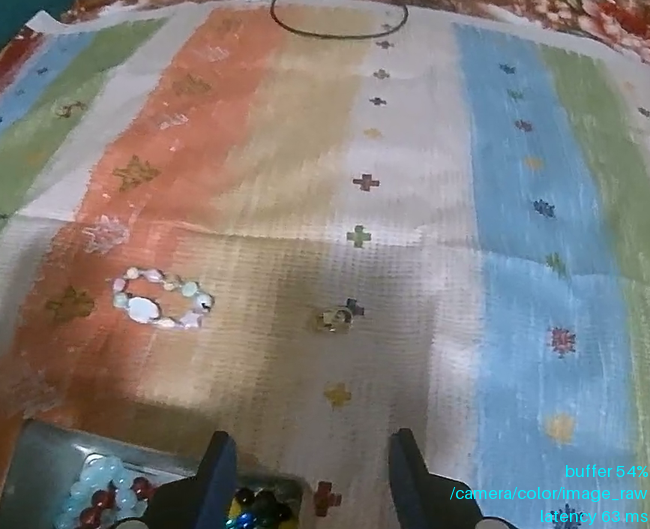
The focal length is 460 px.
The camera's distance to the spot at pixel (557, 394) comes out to 24.6 cm.
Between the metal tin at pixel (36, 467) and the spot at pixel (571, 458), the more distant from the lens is the spot at pixel (571, 458).
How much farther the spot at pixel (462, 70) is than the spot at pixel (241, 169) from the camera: 9.5 cm.
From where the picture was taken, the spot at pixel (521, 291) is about 28.5 cm away.
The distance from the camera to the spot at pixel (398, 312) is 28.1 cm.
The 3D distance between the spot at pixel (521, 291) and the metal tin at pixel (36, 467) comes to 30.4 cm.
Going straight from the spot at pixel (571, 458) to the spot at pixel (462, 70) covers 40.1 cm.
